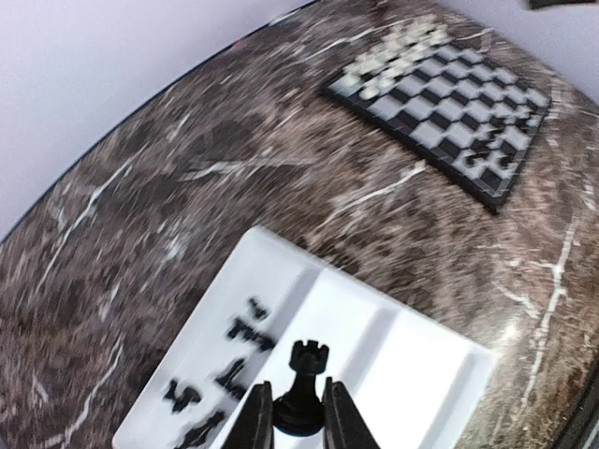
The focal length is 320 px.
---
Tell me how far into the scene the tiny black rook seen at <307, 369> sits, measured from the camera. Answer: ~8.8 cm
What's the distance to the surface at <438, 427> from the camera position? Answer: ~23.7 cm
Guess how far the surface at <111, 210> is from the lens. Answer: ~37.3 cm
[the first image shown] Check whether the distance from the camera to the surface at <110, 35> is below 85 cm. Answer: Yep
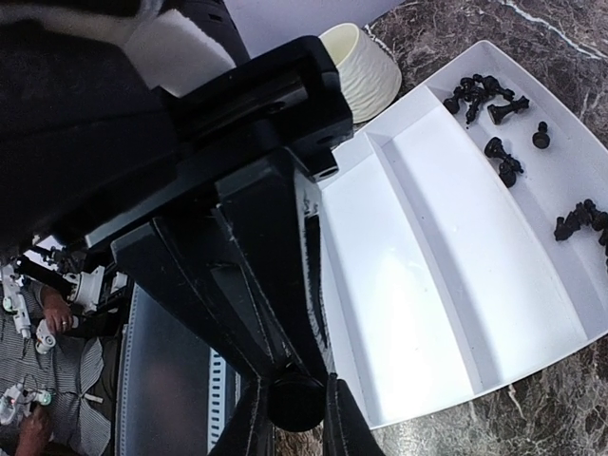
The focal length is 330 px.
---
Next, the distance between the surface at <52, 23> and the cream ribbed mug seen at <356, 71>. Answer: ~33.0 cm
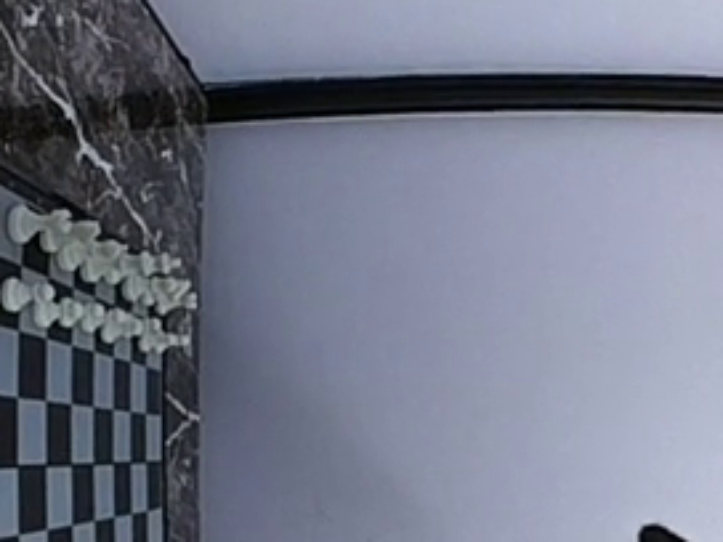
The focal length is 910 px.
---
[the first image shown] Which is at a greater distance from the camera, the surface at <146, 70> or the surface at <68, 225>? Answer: The surface at <146, 70>
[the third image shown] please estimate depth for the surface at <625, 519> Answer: ~79.8 cm
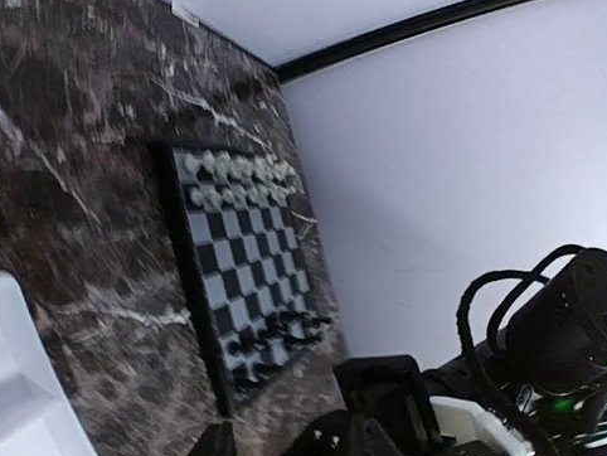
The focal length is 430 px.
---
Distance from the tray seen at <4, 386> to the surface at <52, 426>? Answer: ~4.0 cm
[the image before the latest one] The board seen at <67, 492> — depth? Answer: ~45.2 cm
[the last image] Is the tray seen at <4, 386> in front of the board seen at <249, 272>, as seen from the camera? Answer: Yep
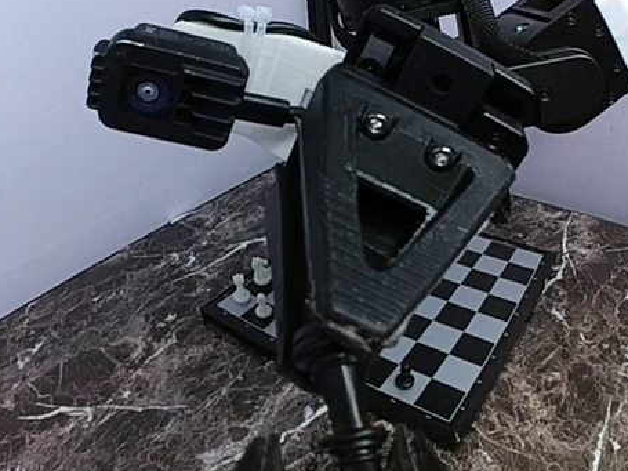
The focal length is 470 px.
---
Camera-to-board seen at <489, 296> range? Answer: ~44.7 cm
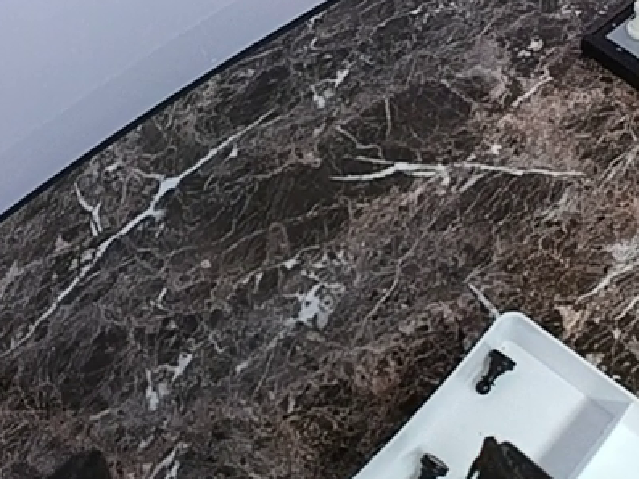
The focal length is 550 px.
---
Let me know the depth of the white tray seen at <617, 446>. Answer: ~24.5 cm
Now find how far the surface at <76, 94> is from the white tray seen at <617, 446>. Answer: ~48.2 cm
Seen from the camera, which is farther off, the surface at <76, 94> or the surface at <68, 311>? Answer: The surface at <76, 94>
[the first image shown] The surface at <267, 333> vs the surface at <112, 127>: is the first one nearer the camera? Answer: Yep
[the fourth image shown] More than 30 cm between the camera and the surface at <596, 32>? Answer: Yep
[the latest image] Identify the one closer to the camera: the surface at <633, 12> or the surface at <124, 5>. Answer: The surface at <633, 12>
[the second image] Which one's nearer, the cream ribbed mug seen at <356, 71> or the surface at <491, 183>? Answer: The surface at <491, 183>
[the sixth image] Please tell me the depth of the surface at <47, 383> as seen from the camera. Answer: ~35.6 cm
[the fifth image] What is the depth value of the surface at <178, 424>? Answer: ~36.9 cm
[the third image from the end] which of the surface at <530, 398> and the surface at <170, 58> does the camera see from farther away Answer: The surface at <170, 58>
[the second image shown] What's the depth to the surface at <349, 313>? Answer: ~29.4 cm
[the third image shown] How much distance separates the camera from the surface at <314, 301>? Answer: ~87.4 cm
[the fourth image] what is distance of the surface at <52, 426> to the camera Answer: ~22.0 cm
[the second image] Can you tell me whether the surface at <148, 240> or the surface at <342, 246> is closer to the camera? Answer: The surface at <148, 240>
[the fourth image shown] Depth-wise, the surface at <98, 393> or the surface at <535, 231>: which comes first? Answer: The surface at <98, 393>
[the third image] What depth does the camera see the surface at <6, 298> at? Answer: ~39.7 cm
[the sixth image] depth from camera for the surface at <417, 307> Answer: ~31.8 cm
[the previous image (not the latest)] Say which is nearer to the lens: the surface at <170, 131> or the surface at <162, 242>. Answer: The surface at <170, 131>
